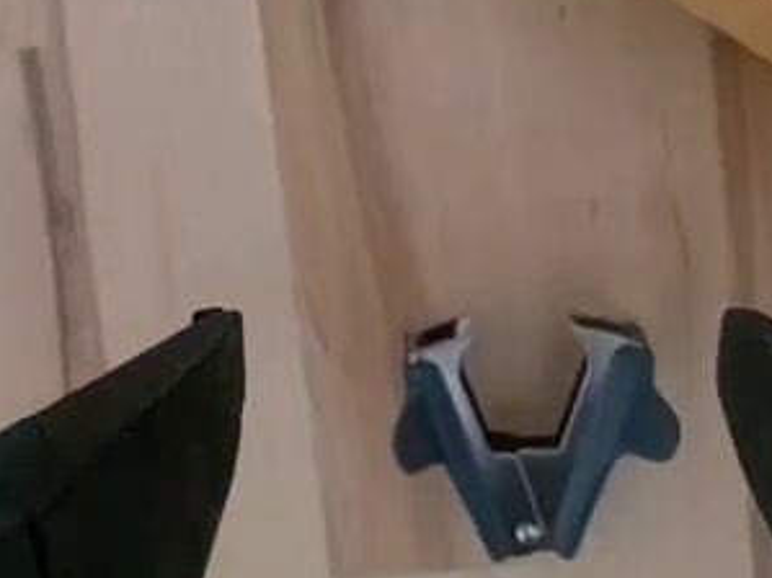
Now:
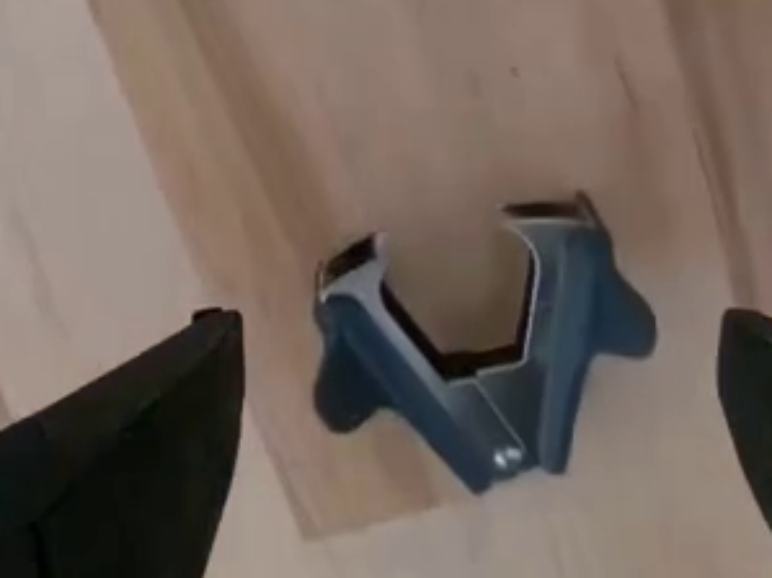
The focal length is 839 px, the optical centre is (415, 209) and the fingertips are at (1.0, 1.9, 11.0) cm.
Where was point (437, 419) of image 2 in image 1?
[477, 485]
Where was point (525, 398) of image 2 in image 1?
[553, 482]
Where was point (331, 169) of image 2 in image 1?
[432, 259]
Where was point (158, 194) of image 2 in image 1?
[286, 250]
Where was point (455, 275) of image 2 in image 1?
[515, 370]
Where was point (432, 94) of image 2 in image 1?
[526, 215]
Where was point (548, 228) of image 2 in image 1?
[603, 339]
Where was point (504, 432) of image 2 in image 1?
[530, 509]
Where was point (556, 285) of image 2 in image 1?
[601, 388]
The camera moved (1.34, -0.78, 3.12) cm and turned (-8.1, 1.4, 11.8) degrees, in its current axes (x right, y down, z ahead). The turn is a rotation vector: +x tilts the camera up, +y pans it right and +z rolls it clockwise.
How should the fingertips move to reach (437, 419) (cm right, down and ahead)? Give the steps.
Match in image 1: (477, 485)
Lens distortion: small
Without the rotation = (477, 485) rotated by (8.1, -1.4, -11.8) degrees = (496, 343)
Shift in y = 343 - 419 = -76 px
Pixels from centre = 343 - 209 = 134 px
Depth = (focal length × move down - pixels from centre × move ahead) / shift = (839 × (-0.78) - 134 × 3.12) / (-76) = (-654.42 - 418.08) / (-76) = -1072.5 / (-76) = 14.1 cm
Right of the camera = (x - centre x) × depth / focal length = (437 - 415) × 14.1 / 839 = 0.4 cm
Down from the camera = (y - centre y) × depth / focal length = (419 - 209) × 14.1 / 839 = 3.5 cm
Offset = (right, down, depth) - fingertips = (0.4, 3.5, 14.1) - (1.0, 1.9, 11.0) = (-0.6, 1.6, 3.1) cm
Between the fingers? no
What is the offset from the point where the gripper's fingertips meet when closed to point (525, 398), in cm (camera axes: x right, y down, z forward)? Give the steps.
Match in image 1: (553, 482)
Lens distortion: small
Without the rotation = (553, 482) rotated by (8.1, -1.4, -11.8) degrees = (567, 326)
Shift in y = 326 - 398 = -72 px
Pixels from centre = 326 - 209 = 117 px
Depth = (focal length × move down - pixels from centre × move ahead) / shift = (839 × (-0.78) - 117 × 3.12) / (-72) = (-654.42 - 365.04) / (-72) = -1019.46 / (-72) = 14.2 cm
Right of the camera = (x - centre x) × depth / focal length = (525 - 415) × 14.2 / 839 = 1.9 cm
Down from the camera = (y - centre y) × depth / focal length = (398 - 209) × 14.2 / 839 = 3.2 cm
Offset = (right, down, depth) - fingertips = (1.9, 3.2, 14.2) - (1.0, 1.9, 11.0) = (0.9, 1.3, 3.2) cm
Between the fingers? no
